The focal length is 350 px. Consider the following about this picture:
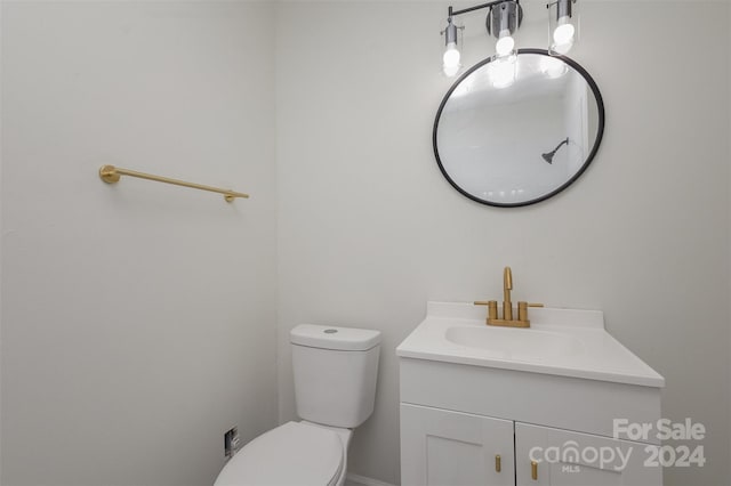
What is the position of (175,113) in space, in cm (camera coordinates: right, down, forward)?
(-66, -45, 119)

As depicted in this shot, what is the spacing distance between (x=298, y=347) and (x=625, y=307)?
1.21 metres

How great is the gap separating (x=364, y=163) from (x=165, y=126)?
770 millimetres

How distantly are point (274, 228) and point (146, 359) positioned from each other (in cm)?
78

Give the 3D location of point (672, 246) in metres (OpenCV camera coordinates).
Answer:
(1.01, 0.01, 1.13)

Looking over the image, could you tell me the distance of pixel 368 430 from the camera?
1.53 metres

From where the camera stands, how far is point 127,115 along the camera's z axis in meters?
1.04

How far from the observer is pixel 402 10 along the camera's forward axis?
146 centimetres

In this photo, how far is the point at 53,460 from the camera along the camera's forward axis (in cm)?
87

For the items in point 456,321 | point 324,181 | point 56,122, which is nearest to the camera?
point 56,122

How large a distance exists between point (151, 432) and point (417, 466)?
2.78ft

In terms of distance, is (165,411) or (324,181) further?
(324,181)

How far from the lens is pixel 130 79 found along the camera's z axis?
3.43 ft

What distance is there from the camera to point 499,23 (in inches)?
49.3

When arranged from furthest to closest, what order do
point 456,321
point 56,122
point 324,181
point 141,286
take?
1. point 324,181
2. point 456,321
3. point 141,286
4. point 56,122

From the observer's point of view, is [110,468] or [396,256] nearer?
[110,468]

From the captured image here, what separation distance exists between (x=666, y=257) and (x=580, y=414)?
0.67m

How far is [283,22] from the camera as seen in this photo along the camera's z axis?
170cm

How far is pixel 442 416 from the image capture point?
95 cm

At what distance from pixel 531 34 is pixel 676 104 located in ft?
1.74

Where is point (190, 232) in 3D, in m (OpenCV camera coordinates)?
(-0.63, -0.04, 1.25)

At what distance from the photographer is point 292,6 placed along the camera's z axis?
167 centimetres

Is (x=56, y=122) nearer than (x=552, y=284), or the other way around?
(x=56, y=122)
